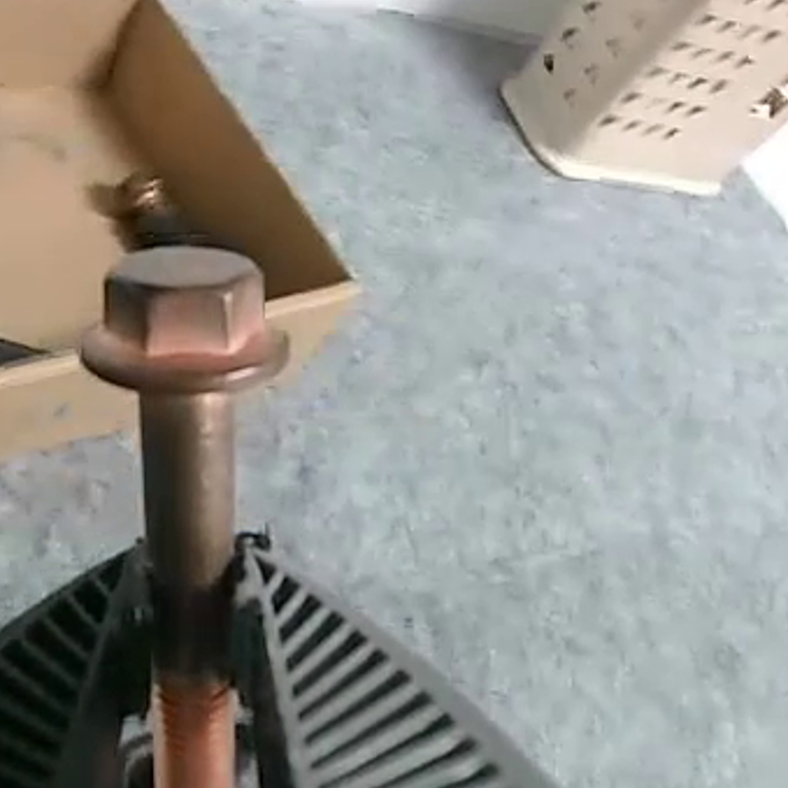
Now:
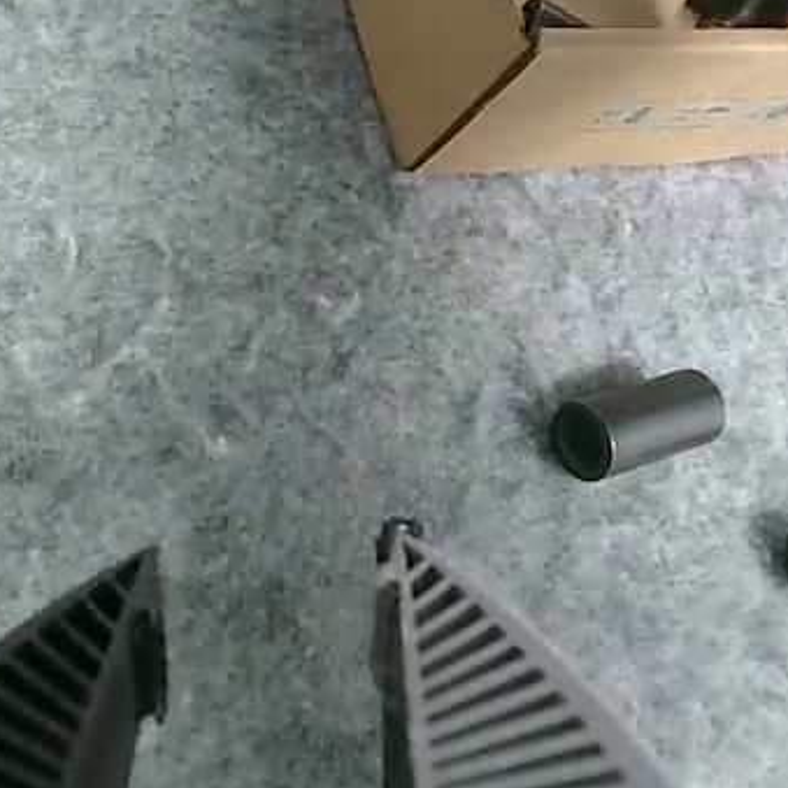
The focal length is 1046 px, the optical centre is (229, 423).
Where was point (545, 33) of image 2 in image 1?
out of view
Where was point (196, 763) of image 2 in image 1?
out of view
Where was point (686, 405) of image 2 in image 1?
hidden
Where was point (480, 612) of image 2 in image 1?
on the gripper
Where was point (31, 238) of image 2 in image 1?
out of view
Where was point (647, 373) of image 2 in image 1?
hidden
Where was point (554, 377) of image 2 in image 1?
hidden
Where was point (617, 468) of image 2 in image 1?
hidden
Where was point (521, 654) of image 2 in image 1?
on the gripper
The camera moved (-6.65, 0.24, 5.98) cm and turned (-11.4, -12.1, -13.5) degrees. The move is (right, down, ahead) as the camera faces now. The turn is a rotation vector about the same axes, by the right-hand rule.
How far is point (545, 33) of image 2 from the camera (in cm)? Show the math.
In image 1: out of view, so can't triangulate
Depth ≈ 19.6 cm
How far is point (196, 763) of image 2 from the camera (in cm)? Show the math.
In image 1: out of view, so can't triangulate
Depth ≈ 18.3 cm
